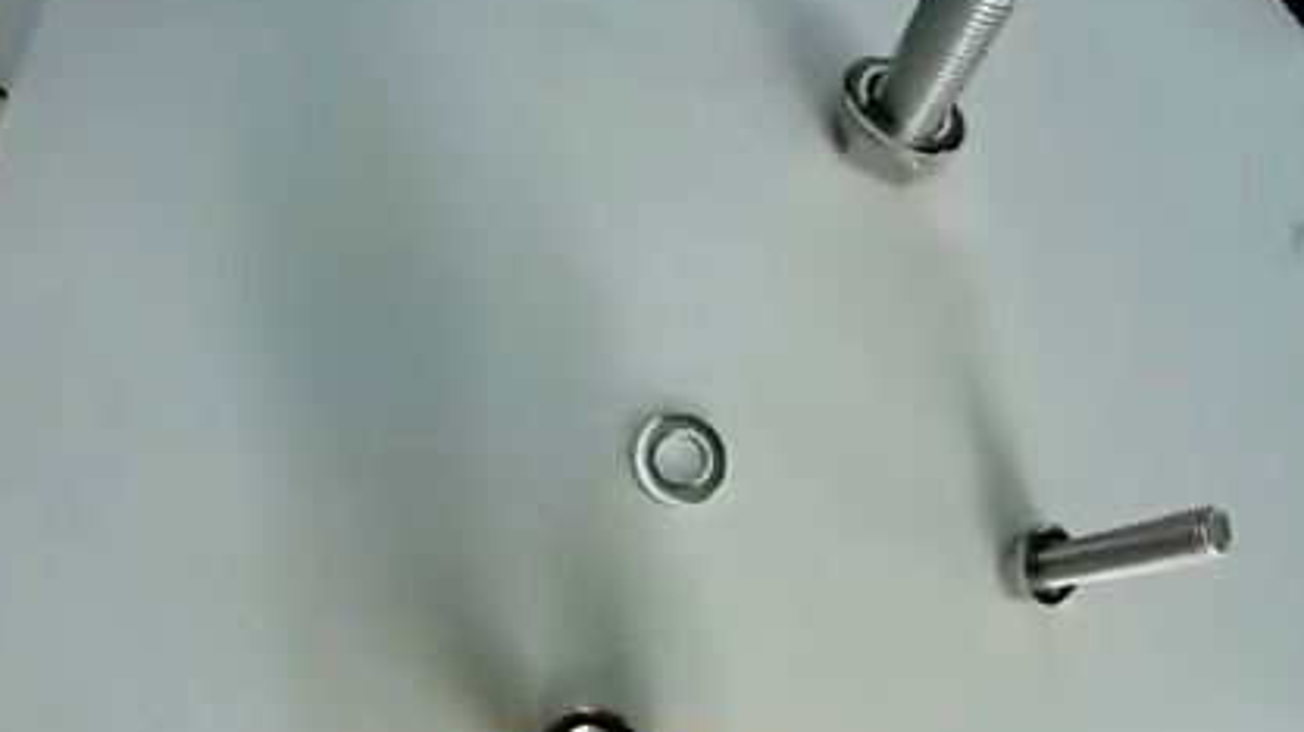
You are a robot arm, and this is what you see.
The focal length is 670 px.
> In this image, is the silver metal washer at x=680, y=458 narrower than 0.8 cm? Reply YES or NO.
NO
